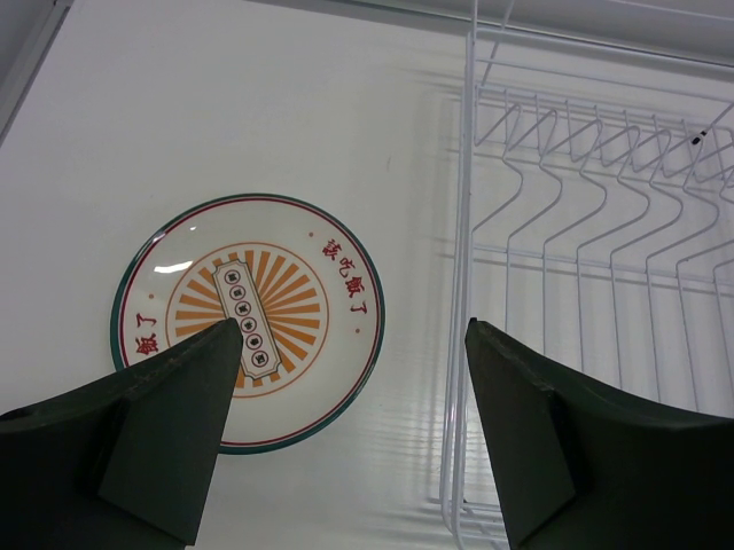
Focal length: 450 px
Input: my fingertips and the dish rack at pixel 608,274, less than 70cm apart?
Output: Yes
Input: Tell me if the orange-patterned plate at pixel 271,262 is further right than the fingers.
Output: No
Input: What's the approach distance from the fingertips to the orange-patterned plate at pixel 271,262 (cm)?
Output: Roughly 16.3cm
